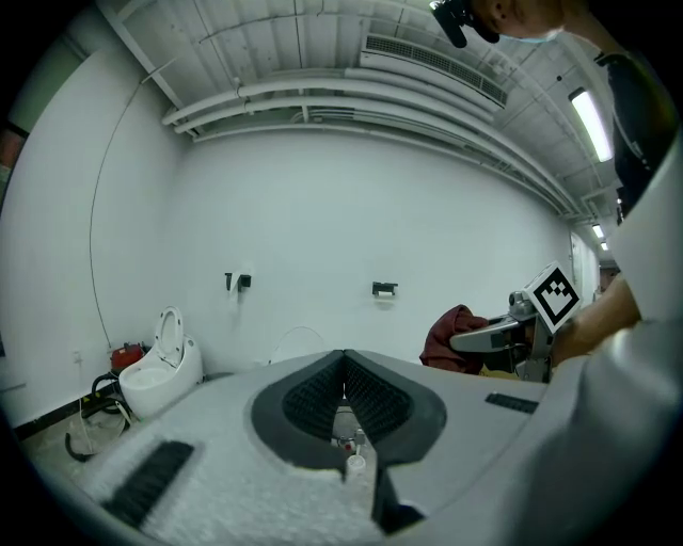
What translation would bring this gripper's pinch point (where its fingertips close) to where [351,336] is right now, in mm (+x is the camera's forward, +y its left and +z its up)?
(1093, -82, -442)

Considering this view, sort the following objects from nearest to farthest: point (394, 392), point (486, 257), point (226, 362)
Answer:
point (394, 392)
point (226, 362)
point (486, 257)

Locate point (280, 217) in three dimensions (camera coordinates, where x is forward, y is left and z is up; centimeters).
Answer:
(120.0, 47.4, 44.3)

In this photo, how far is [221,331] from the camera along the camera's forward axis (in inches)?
45.44

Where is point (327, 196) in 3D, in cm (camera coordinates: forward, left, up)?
(122.2, 10.4, 61.1)

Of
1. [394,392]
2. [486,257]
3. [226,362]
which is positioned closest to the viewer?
[394,392]

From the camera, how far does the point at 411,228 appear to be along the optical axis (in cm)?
124.5

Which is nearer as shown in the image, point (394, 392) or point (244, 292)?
point (394, 392)

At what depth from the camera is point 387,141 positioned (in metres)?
1.276

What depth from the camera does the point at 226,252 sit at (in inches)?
46.18

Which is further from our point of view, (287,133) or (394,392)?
(287,133)

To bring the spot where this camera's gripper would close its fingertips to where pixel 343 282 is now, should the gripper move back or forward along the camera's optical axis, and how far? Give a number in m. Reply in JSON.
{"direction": "forward", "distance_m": 1.099}

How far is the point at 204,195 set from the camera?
117.6 centimetres

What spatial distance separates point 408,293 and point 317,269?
2.429 feet

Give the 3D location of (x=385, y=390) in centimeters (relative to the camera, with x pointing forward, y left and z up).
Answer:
(6.7, -2.2, -5.8)

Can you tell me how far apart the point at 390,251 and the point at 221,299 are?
1.433 meters

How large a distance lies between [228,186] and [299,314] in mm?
1302

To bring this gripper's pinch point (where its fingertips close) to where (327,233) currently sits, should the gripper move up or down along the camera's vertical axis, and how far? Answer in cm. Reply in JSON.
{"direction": "up", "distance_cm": 35.9}

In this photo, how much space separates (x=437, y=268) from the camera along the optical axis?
1247mm

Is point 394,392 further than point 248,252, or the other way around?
point 248,252

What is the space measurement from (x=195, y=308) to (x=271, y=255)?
88.9 cm

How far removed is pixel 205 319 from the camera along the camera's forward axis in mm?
1149

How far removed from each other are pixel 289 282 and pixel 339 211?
26.37 inches

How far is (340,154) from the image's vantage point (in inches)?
49.06

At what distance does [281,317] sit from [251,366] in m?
0.539

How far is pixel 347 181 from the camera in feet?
4.050

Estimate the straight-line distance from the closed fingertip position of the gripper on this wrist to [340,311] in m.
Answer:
1.120
